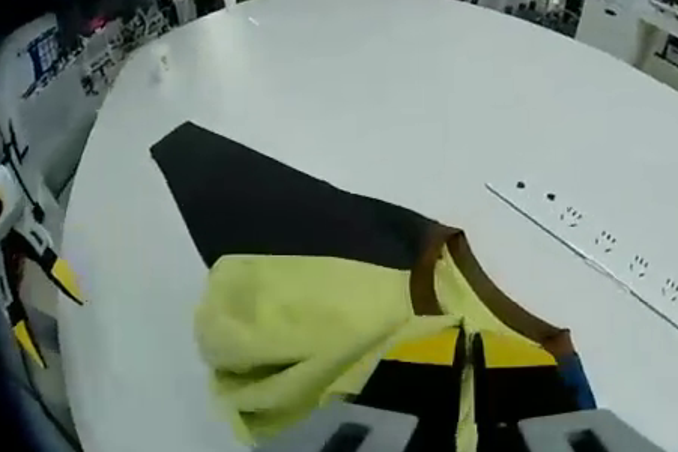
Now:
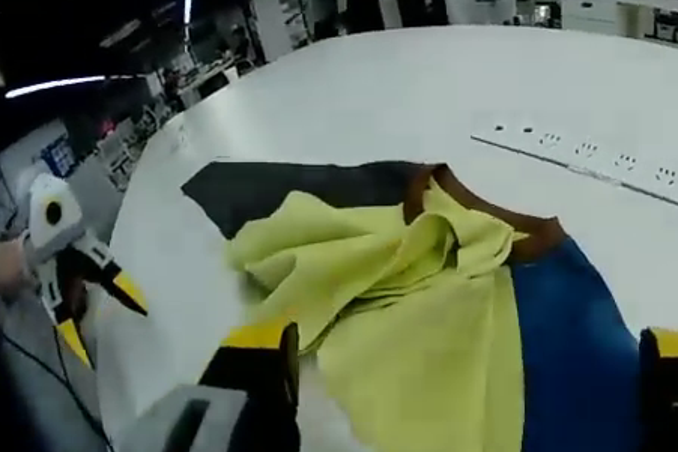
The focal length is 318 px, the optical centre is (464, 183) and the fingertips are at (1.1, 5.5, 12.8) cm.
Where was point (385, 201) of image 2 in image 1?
[388, 262]
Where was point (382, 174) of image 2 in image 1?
[387, 221]
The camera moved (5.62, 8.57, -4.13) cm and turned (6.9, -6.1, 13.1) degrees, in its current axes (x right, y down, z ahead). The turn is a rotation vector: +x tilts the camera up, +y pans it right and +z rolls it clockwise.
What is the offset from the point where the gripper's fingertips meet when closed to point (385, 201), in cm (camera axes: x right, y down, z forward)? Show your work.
Same point in image 1: (388, 262)
Lens distortion: small
With the camera's turn undone = (388, 262) rotated by (-6.9, 6.1, -13.1) degrees = (445, 314)
Parallax in y = 314 - 201 = 113 px
Pixels from centre = 314 - 183 = 131 px
Depth = (focal length * move down - pixels from centre * move ahead) / parallax = (318 * 8.57 - 131 * (-4.13)) / 113 = (2725.26 - (-541.03)) / 113 = 3266.29 / 113 = 28.9 cm
Right of the camera = (x - centre x) * depth / focal length = (385 - 464) * 28.9 / 318 = -7.2 cm
Down from the camera = (y - centre y) * depth / focal length = (201 - 183) * 28.9 / 318 = 1.6 cm
From the fingertips = (right, down, depth) - fingertips = (-7.2, 1.6, 28.9) - (1.1, 5.5, 12.8) = (-8.3, -3.9, 16.1) cm
Between the fingers? no
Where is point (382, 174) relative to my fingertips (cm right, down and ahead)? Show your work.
Same point in image 1: (387, 221)
Lens distortion: small
With the camera's turn undone = (387, 221) rotated by (-6.9, 6.1, -13.1) degrees = (435, 272)
Parallax in y = 272 - 174 = 98 px
Pixels from centre = 272 - 183 = 89 px
Depth = (focal length * move down - pixels from centre * move ahead) / parallax = (318 * 8.57 - 89 * (-4.13)) / 98 = (2725.26 - (-367.57)) / 98 = 3092.83 / 98 = 31.6 cm
Right of the camera: about -8.3 cm
Down from the camera: about -0.9 cm
From the fingertips = (right, down, depth) - fingertips = (-8.3, -0.9, 31.6) - (1.1, 5.5, 12.8) = (-9.4, -6.4, 18.8) cm
Between the fingers? no
